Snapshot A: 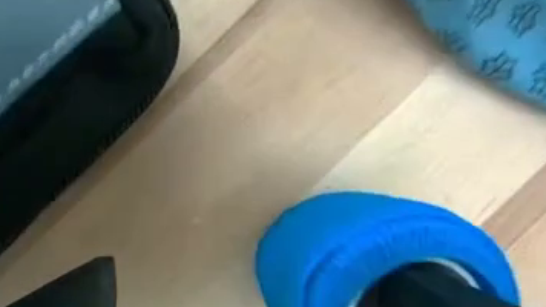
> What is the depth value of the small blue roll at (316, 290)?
95 millimetres
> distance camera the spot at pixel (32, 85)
76 millimetres
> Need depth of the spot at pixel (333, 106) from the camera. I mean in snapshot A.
148 millimetres
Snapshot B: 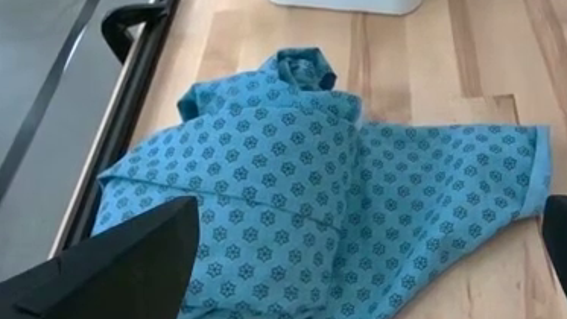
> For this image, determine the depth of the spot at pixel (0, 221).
1620 millimetres
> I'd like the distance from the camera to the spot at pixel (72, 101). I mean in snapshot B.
1855 millimetres
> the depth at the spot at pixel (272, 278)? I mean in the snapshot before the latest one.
121 millimetres
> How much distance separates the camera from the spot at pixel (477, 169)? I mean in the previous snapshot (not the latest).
156 millimetres
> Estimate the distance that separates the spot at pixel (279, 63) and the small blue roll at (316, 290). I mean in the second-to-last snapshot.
72 millimetres
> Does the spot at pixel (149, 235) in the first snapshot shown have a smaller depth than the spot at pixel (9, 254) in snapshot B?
yep
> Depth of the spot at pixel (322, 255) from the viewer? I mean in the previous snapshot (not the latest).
100 millimetres
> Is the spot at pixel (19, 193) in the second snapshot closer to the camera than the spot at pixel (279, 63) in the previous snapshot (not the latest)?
nope
